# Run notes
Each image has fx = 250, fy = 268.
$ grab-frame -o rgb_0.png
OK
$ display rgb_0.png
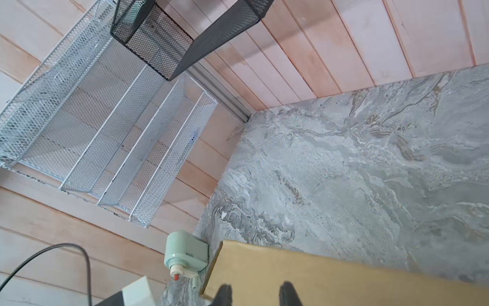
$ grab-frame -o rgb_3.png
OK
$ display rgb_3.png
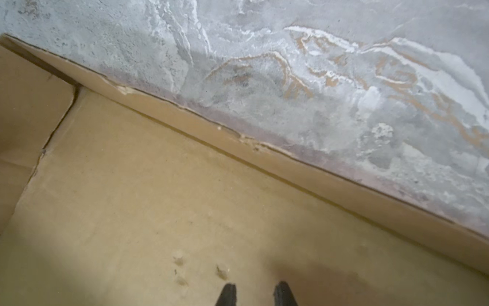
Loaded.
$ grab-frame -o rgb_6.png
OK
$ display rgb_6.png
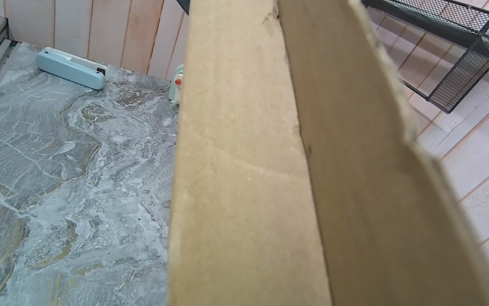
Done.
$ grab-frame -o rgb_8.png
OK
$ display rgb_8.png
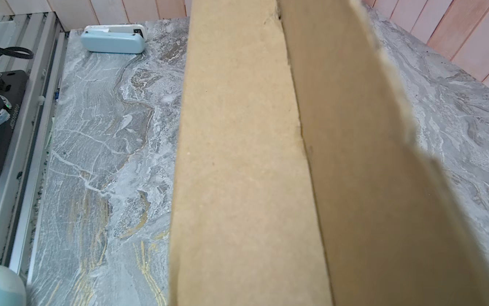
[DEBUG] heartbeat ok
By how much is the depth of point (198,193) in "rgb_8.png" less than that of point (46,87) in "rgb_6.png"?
34.0 cm

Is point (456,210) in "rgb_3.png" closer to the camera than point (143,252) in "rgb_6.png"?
Yes

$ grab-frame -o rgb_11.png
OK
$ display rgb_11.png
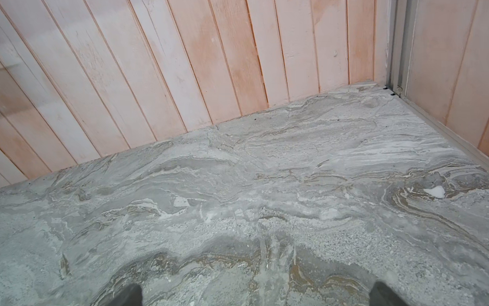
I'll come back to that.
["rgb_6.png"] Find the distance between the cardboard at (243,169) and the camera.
8.0 cm

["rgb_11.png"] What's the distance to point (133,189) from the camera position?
47.4 cm

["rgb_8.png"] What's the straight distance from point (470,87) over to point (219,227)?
56.6 cm

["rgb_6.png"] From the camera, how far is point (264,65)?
10.2 cm

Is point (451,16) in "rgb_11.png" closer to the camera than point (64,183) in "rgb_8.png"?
No

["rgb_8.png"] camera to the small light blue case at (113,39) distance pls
44.2 cm

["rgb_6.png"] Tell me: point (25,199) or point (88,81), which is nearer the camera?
Point (25,199)

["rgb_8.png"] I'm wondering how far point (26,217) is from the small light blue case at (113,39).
29.8 cm

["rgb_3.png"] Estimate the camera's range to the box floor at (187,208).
13.8 cm

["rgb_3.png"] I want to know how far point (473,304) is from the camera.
9.3 cm

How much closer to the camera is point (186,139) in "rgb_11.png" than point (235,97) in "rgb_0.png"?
19.8 cm

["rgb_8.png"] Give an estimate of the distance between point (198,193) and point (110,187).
25.0 cm

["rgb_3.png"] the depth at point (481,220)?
9.9 cm

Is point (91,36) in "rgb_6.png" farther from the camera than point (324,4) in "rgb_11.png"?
Yes

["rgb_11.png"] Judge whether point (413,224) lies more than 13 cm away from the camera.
Yes

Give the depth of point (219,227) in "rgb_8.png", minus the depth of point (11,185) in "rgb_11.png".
-56.0 cm

